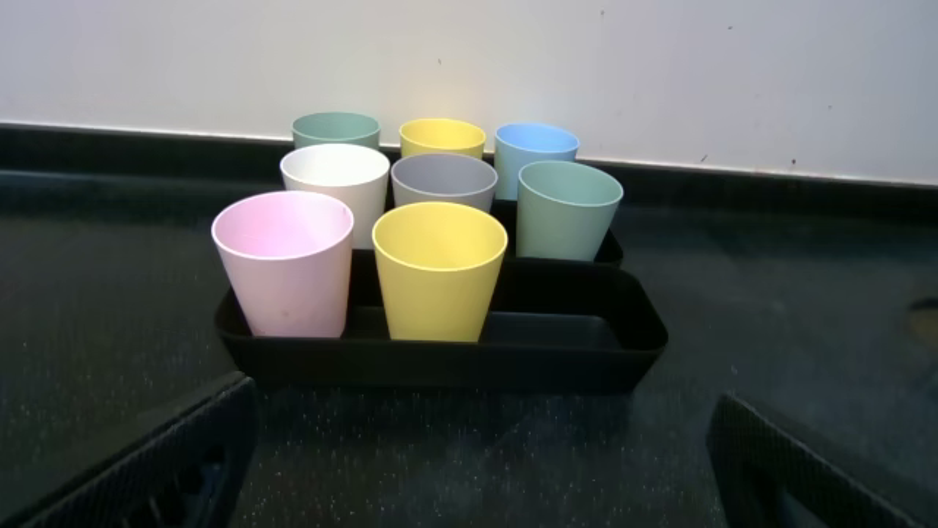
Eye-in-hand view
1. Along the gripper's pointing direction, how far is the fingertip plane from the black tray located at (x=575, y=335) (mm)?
208 mm from the fingertips.
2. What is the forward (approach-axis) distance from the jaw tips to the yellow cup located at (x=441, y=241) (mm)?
Approximately 200 mm.
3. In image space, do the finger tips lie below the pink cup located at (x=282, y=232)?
Yes.
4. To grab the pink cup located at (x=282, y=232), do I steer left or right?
left
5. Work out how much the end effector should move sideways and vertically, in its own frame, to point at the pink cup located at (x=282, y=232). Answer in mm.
The alignment correction needed for the pink cup located at (x=282, y=232) in gripper coordinates is 119 mm left and 36 mm down.
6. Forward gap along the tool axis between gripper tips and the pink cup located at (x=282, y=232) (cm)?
Estimated 18.7 cm.
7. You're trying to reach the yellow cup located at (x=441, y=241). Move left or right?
Left, as far as I can tell.
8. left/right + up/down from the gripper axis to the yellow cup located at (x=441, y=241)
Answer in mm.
Move 24 mm left and 44 mm down.
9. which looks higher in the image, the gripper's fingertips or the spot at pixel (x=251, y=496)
In the image, the gripper's fingertips appear higher than the spot at pixel (x=251, y=496).
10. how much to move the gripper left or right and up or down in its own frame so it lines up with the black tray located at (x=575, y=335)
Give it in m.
It's 0.068 m right and 0.117 m down in the gripper's frame.
